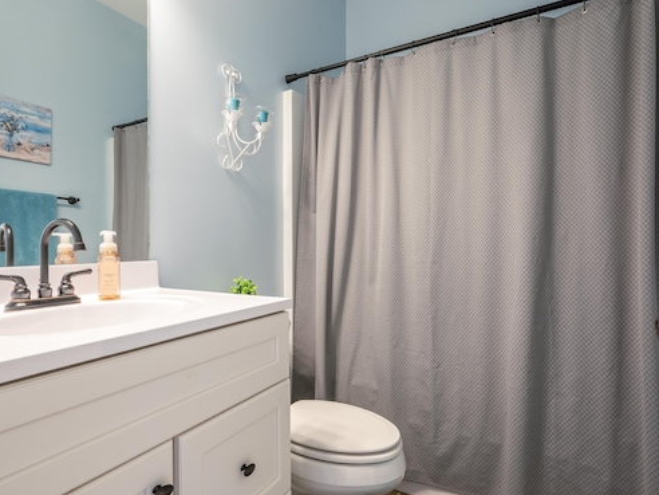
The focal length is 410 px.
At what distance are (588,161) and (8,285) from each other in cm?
179

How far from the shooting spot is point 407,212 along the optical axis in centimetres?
177

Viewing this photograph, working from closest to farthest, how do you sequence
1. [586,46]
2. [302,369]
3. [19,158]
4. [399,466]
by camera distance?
[19,158] < [399,466] < [586,46] < [302,369]

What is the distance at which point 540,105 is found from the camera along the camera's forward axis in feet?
5.10

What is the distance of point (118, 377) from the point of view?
63cm

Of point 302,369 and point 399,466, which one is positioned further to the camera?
point 302,369

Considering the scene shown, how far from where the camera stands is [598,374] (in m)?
1.47

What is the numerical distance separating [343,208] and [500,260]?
668mm

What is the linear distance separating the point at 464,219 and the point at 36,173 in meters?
1.46

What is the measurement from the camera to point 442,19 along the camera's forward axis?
6.90 ft

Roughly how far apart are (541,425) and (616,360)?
1.14 ft

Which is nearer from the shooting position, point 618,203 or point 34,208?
point 34,208

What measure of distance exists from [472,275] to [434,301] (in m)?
0.18

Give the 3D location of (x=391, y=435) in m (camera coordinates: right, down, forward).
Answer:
(0.19, 0.59, 1.32)

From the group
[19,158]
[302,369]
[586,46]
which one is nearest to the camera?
[19,158]

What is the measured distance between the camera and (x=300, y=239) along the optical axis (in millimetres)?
1941

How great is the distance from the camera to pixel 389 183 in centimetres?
180

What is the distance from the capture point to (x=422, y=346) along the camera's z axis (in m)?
1.74

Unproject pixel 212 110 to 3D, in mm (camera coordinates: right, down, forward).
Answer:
(-431, -499, 1467)

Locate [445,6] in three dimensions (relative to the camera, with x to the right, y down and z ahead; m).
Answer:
(0.57, -1.20, 2.10)

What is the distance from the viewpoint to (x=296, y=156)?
1.93 m

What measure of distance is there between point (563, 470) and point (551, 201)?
0.95 meters

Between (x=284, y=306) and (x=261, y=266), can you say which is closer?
(x=284, y=306)
